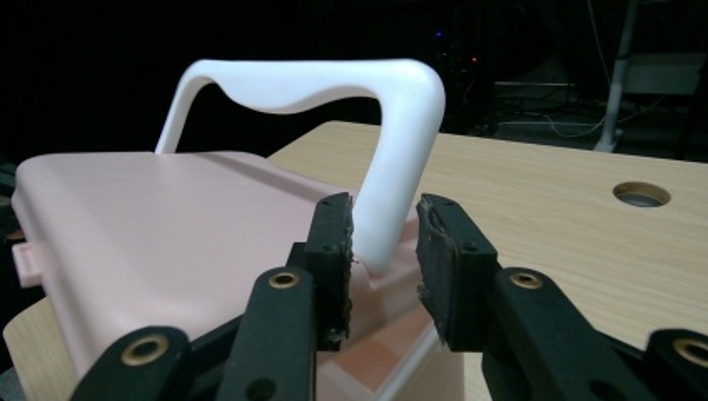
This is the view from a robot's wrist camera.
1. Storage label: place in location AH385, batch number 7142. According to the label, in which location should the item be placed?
The item should be placed in location AH385.
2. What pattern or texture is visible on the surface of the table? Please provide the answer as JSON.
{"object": "table", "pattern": "light wood grain"}
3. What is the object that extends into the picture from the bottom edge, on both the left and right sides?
It is a black robotic gripper with two jaws.
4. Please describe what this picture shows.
The picture shows a black two-jawed gripper positioned around one side of the white handle of a pale pink plastic box, which rests on a light wooden table against a dark background.
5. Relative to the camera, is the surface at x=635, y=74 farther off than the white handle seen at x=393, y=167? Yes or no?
yes
